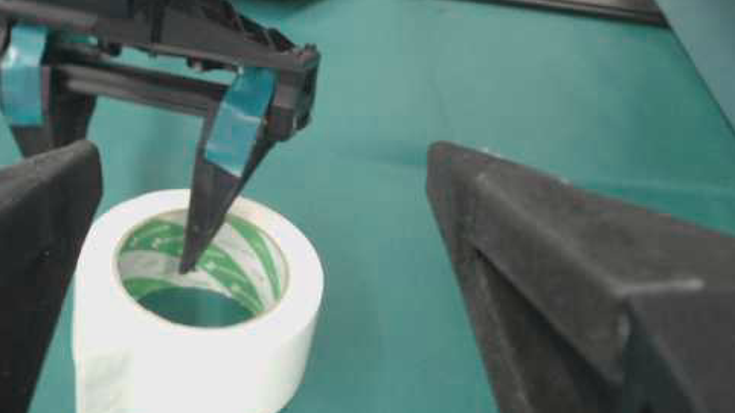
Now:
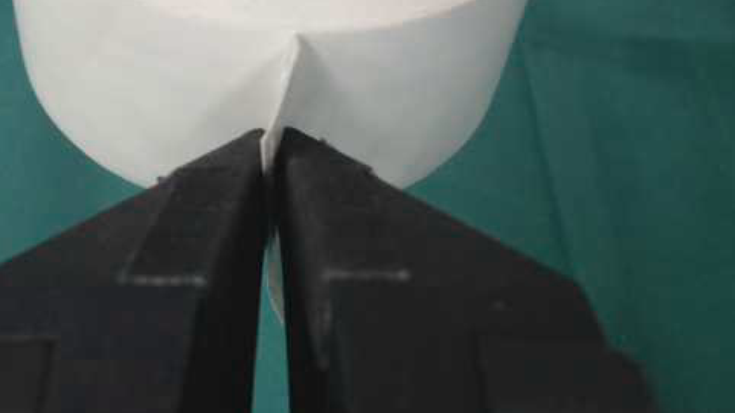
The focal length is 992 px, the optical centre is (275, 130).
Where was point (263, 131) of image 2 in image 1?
moved
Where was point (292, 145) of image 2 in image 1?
moved
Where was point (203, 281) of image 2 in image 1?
on the gripper
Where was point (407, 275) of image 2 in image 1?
on the gripper
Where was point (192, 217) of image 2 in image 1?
on the gripper
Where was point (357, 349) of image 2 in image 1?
on the gripper
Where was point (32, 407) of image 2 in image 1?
on the gripper
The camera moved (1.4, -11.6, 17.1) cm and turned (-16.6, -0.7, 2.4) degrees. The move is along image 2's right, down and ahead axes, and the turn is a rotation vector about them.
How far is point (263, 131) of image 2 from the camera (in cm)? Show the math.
In image 1: it moved, so can't triangulate
Depth ≈ 14.7 cm
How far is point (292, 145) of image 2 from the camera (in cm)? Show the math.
In image 1: it moved, so can't triangulate
Depth ≈ 13.9 cm
